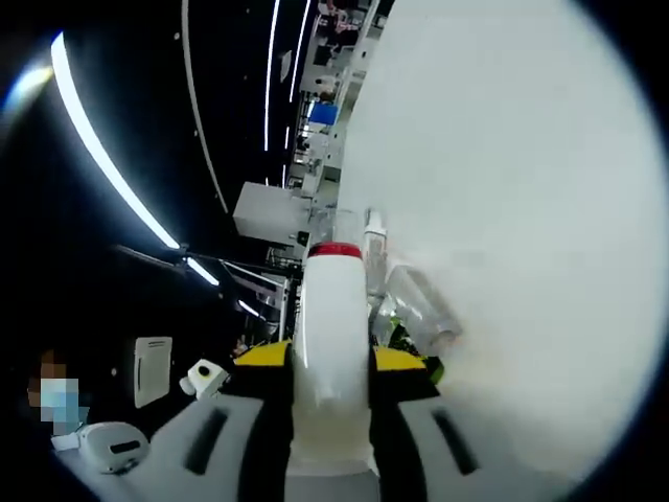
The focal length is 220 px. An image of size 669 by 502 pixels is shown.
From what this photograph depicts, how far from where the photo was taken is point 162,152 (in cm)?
189.9

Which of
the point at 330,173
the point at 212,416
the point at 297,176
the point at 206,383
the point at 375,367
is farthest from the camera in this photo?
the point at 297,176

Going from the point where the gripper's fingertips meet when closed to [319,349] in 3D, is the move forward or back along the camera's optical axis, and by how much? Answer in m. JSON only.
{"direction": "back", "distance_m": 0.037}

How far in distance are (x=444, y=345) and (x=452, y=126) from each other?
0.608ft

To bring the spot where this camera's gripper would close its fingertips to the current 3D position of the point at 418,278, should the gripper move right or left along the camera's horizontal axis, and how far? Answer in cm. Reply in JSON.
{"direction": "right", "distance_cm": 5.8}

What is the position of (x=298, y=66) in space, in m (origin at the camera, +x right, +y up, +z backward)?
(-0.882, 4.768, -4.191)

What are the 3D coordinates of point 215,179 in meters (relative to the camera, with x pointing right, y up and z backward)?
(-2.102, 1.268, -3.426)

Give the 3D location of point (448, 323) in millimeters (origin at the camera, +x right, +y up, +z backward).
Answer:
(72, -46, -116)

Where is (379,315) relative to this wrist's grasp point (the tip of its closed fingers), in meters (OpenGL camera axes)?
(0.046, -0.023, -0.123)

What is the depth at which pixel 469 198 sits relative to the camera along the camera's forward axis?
0.444 feet

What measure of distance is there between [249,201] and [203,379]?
4.68 m

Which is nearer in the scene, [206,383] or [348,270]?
[348,270]

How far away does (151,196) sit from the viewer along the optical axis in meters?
1.98

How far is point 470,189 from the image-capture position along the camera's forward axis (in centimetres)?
13.4

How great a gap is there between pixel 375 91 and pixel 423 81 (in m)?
0.35

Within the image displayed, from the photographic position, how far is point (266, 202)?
4.53 metres

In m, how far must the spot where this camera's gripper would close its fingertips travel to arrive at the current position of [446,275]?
0.09

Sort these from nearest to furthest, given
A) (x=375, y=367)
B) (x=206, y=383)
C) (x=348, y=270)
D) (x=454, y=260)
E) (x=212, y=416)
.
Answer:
(x=212, y=416) < (x=375, y=367) < (x=348, y=270) < (x=454, y=260) < (x=206, y=383)

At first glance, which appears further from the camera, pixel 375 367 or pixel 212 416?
pixel 375 367

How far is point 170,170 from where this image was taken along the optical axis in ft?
7.25

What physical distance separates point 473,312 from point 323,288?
0.316ft

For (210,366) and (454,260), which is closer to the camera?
(454,260)

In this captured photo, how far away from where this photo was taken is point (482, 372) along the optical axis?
0.297 feet

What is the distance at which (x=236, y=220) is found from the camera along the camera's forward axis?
4.35 meters

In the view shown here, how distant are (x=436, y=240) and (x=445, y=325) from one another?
8.3cm

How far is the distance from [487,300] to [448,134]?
152 mm

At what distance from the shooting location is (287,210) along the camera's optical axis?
4489 mm
